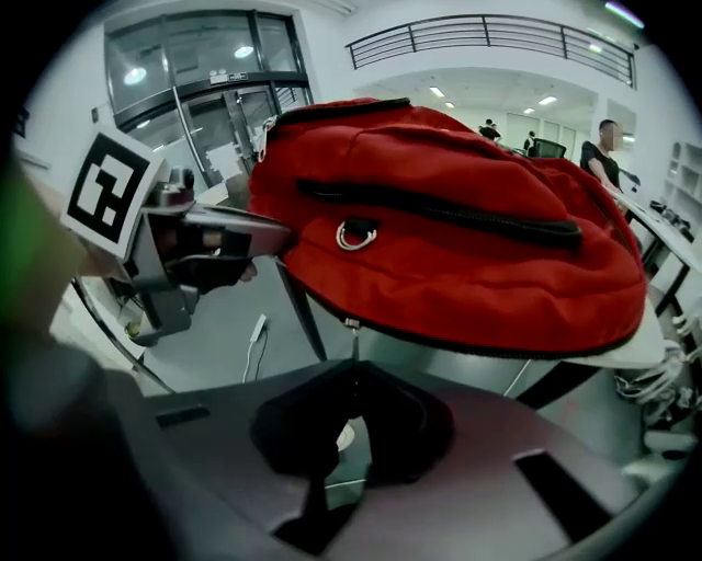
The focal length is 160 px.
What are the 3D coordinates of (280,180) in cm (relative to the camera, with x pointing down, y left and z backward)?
(-9.8, 7.5, -14.1)

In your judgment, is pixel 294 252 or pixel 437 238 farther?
pixel 294 252

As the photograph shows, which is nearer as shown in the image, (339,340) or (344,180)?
(344,180)

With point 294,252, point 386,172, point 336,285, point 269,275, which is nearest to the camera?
point 386,172

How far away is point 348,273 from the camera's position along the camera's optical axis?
119mm

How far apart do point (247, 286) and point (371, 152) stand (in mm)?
1531

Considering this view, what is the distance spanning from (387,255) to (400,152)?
2.76 inches

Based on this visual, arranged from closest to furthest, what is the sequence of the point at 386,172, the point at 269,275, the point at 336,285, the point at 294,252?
the point at 386,172 → the point at 336,285 → the point at 294,252 → the point at 269,275

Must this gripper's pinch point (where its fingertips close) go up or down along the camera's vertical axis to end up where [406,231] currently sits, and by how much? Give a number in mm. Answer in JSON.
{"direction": "up", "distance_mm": 86}

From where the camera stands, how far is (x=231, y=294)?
124.7 centimetres

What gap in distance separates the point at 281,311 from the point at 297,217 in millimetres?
1021

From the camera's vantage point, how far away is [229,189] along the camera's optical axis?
2.151 metres

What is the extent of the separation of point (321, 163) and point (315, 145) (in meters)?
0.019

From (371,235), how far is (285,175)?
10.0 centimetres

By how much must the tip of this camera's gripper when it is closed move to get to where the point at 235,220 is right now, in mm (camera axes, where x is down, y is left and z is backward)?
(-104, 98, -15)

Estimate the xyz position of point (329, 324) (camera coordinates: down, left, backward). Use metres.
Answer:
(0.260, 0.152, -0.916)

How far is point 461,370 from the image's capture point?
63.7 cm

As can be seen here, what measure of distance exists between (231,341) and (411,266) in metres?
1.267

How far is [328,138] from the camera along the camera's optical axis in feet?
0.341

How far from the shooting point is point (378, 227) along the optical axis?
0.121 meters

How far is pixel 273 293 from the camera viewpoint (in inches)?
46.18

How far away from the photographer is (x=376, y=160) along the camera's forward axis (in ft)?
0.315

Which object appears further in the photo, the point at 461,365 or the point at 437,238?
the point at 461,365

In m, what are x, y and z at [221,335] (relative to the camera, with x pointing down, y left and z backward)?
(0.406, 0.969, -0.960)

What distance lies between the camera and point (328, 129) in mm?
107

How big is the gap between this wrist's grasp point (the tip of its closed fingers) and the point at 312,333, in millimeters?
475

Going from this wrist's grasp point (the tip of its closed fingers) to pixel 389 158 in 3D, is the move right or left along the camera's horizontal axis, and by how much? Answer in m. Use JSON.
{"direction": "right", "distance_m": 0.029}
